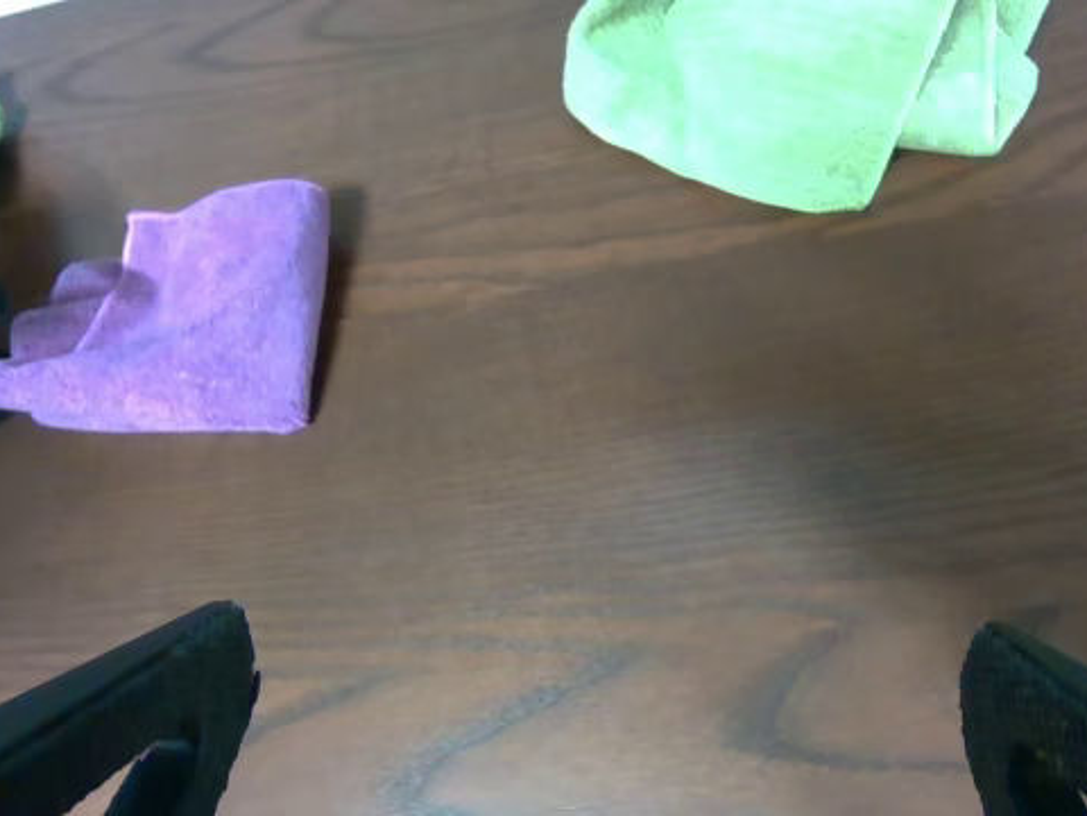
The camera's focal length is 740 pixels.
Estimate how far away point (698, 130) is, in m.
0.375
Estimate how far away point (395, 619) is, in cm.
31.5
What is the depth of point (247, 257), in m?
0.367
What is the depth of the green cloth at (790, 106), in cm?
36.4
